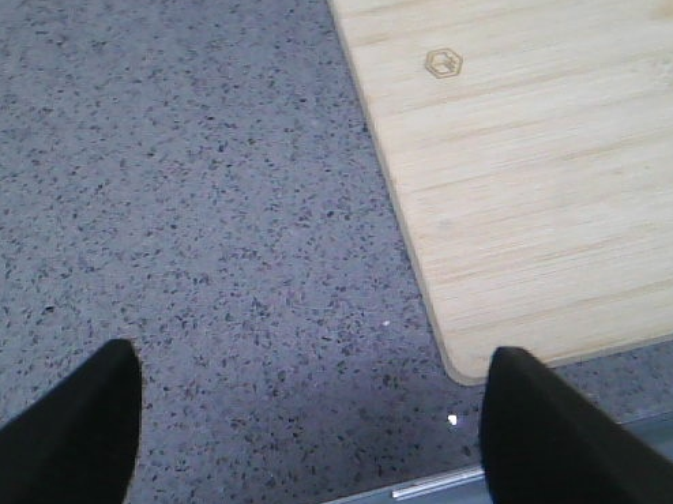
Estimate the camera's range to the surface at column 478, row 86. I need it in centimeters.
30.0 centimeters

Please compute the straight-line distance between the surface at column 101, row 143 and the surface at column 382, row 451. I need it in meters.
0.186 meters

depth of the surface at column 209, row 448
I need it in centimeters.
26.2 centimeters

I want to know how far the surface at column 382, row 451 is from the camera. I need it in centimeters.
26.0 centimeters

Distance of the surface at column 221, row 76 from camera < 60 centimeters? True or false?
True

